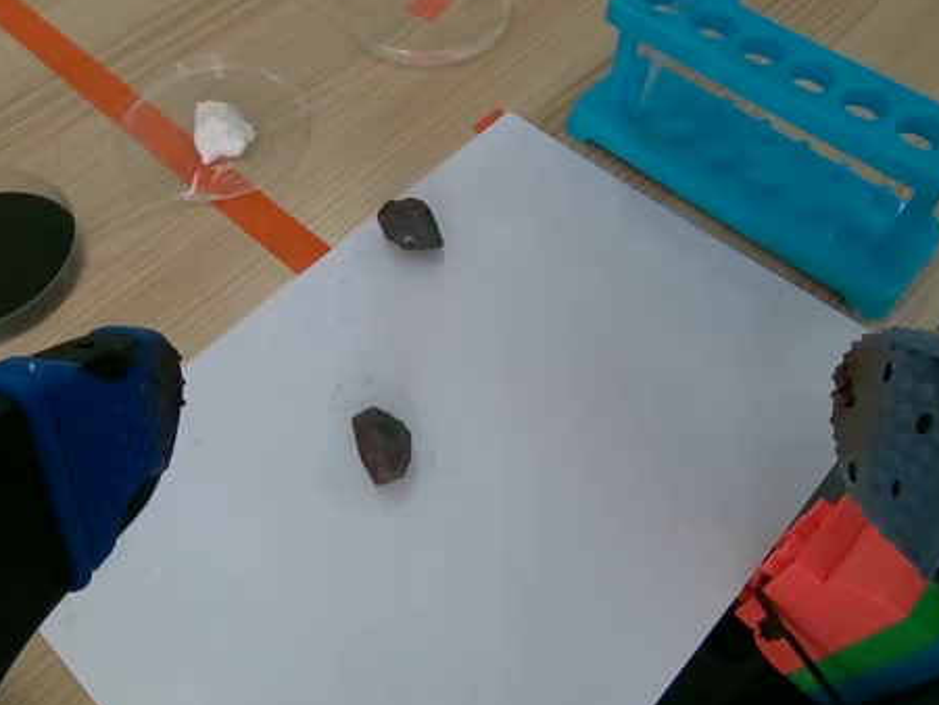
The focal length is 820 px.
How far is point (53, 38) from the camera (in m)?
0.431
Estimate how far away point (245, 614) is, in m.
0.276
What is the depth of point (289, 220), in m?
0.365
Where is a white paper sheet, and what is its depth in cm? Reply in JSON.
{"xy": [341, 664], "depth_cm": 26.7}
